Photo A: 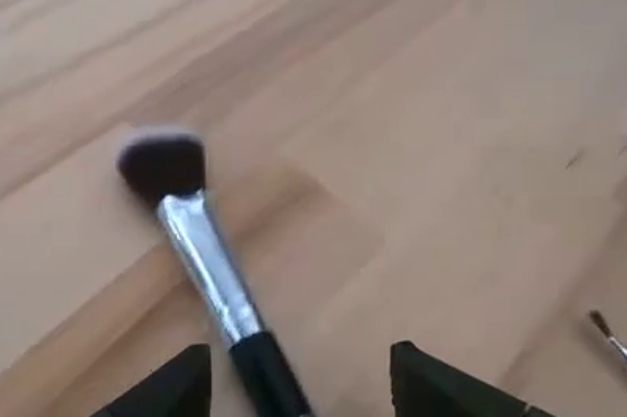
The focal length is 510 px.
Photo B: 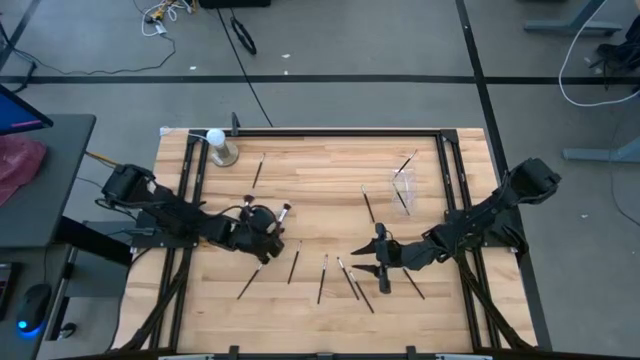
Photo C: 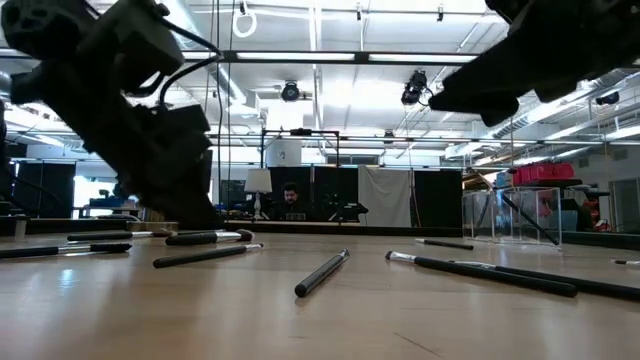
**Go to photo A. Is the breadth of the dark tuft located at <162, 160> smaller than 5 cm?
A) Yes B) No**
A)

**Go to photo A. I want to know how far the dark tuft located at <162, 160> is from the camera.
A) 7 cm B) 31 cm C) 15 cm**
C)

